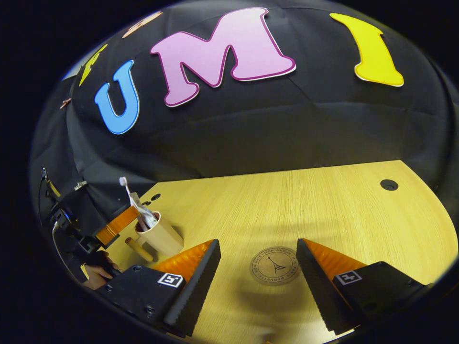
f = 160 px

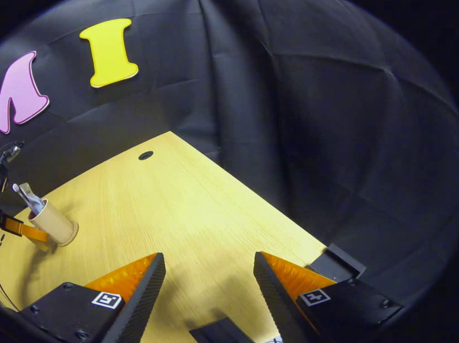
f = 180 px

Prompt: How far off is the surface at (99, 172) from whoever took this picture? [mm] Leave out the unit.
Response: 512

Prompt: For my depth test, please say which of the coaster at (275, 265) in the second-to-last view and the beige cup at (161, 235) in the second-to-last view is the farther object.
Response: beige cup

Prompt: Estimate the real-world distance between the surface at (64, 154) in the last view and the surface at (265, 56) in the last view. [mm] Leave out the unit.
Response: 791

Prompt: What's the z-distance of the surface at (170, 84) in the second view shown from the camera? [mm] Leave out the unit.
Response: 567

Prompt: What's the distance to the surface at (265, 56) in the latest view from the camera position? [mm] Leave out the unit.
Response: 444

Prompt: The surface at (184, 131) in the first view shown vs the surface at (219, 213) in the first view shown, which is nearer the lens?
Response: surface at (219, 213) in the first view shown

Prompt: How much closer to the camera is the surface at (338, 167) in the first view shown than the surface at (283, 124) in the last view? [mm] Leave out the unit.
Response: 155

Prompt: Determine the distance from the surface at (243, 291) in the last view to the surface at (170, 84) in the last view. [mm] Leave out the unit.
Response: 707

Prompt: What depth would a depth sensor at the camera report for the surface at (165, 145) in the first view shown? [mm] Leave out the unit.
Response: 532

